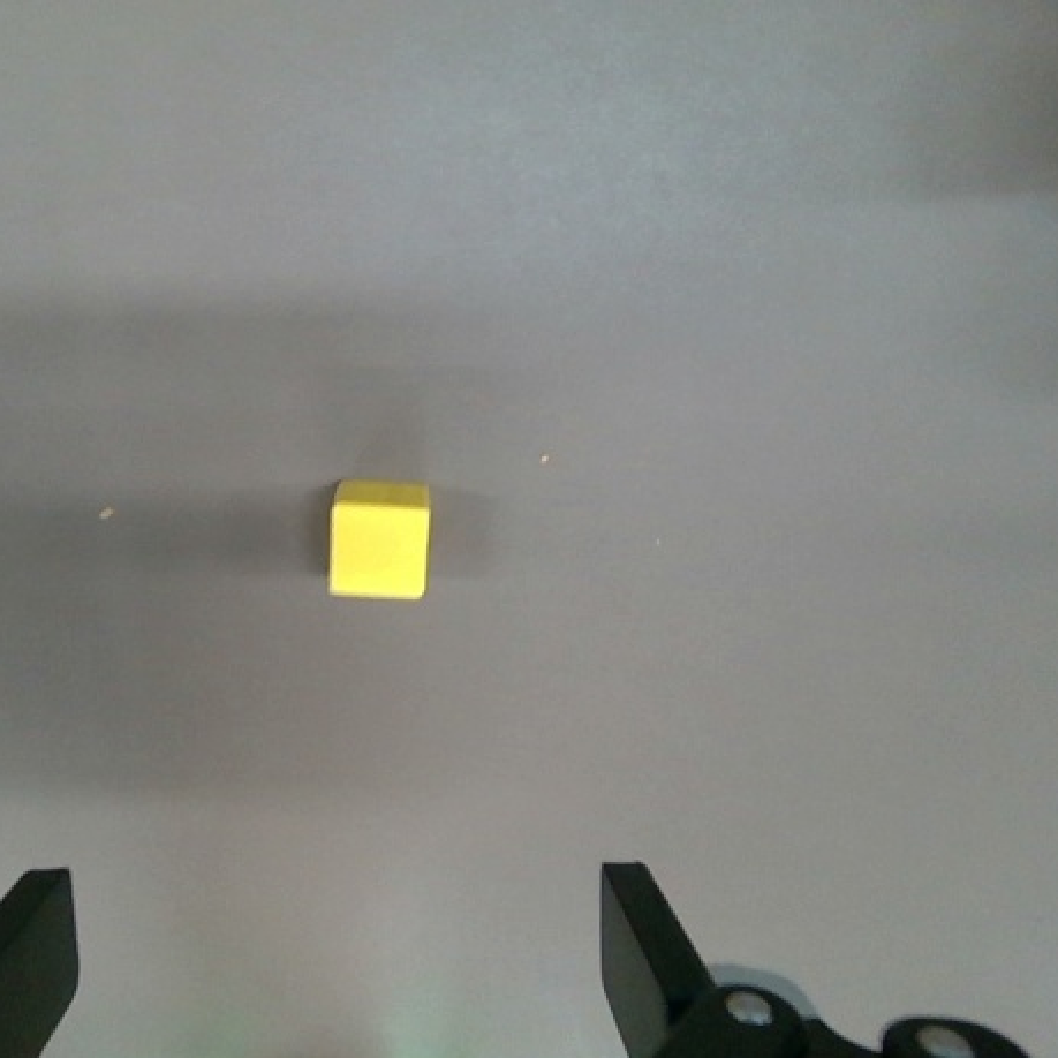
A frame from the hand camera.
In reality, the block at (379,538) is 51 mm wide.
